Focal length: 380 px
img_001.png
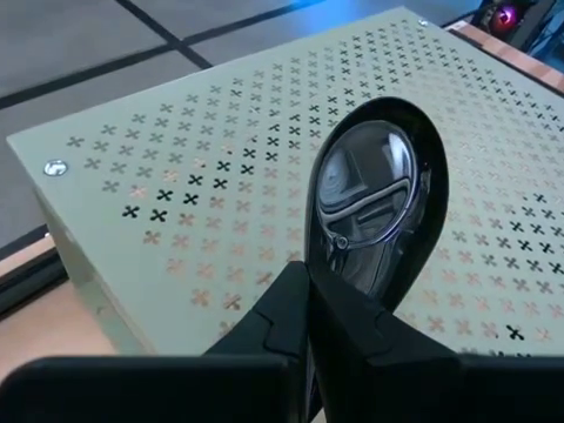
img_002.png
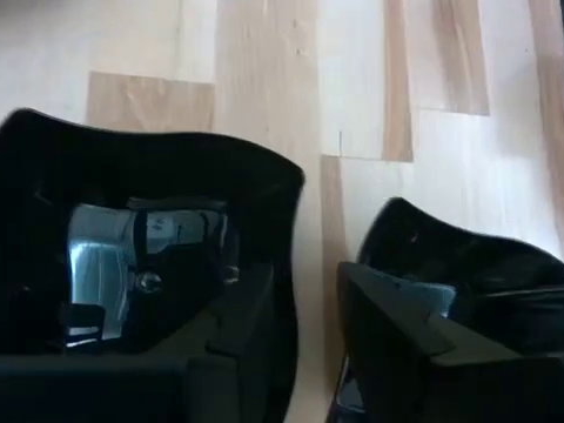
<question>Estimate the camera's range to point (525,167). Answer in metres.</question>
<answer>The camera is 0.185 meters from point (525,167).</answer>
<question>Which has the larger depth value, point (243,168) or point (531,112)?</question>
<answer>Point (531,112).</answer>
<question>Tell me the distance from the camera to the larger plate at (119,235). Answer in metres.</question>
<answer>Roughly 0.120 meters from the viewpoint.</answer>
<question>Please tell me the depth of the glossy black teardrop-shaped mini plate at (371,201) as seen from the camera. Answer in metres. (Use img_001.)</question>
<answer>The camera is 0.127 meters from the glossy black teardrop-shaped mini plate at (371,201).</answer>
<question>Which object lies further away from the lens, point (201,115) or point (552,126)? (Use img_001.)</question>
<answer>Point (552,126) is further away.</answer>
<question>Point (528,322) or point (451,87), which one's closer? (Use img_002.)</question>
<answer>Point (528,322) sits closer.</answer>
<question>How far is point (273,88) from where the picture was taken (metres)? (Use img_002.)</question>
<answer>Roughly 0.157 meters.</answer>
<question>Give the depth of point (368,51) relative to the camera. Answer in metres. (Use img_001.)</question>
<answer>About 0.272 meters.</answer>
